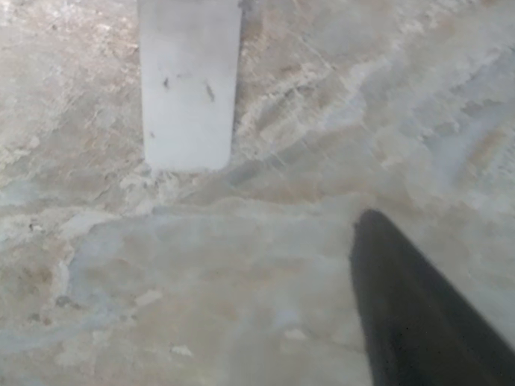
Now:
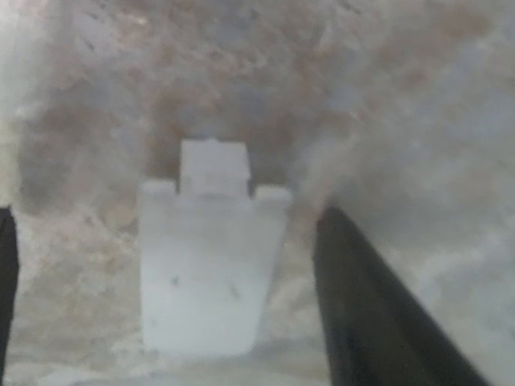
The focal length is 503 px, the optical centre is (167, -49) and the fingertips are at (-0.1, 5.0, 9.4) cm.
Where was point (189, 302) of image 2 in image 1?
[178, 106]
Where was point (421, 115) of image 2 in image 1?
out of view
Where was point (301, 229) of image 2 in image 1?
[258, 47]
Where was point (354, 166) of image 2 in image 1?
out of view
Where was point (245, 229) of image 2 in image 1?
[212, 23]
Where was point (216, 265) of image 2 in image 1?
[194, 63]
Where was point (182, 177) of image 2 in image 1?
out of view
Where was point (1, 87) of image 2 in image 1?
out of view
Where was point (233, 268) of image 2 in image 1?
[208, 66]
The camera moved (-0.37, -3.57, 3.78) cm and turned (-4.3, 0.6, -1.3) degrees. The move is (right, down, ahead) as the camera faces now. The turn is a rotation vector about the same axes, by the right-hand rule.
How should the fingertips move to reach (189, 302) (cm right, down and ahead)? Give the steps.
Match in image 1: (178, 106)
Lens distortion: small
Without the rotation = (178, 106) rotated by (4.3, -0.6, 1.3) degrees = (170, 66)
Shift in y = 66 − 302 = -236 px
Pixels from centre = 66 − (-49) = 115 px
Depth = (focal length × move down − pixels from centre × move ahead) / shift = (503 × (-3.57) − 115 × 3.78) / (-236) = (-1795.71 − 434.7) / (-236) = -2230.41 / (-236) = 9.5 cm
Right of the camera ≈ 0.4 cm
Down from the camera ≈ 6.2 cm
From the fingertips = (right, down, depth) − fingertips = (0.4, 6.2, 9.5) − (-0.1, 5.0, 9.4) = (0.5, 1.2, 0.1) cm
Would the fingertips close on that exact spot? maybe
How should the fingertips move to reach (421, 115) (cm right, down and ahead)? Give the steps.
Match in image 1: out of view, so can't triangulate
Estimated depth ≈ 8.1 cm
Right of the camera = (x − centre x) × depth / focal length = (421 − 167) × 8.1 / 503 = 4.1 cm
Down from the camera = (y − centre y) × depth / focal length = (115 − (-49)) × 8.1 / 503 = 2.6 cm
From the fingertips = (right, down, depth) − fingertips = (4.1, 2.6, 8.1) − (-0.1, 5.0, 9.4) = (4.2, -2.4, -1.3) cm
Would the fingertips close on that exact spot? no
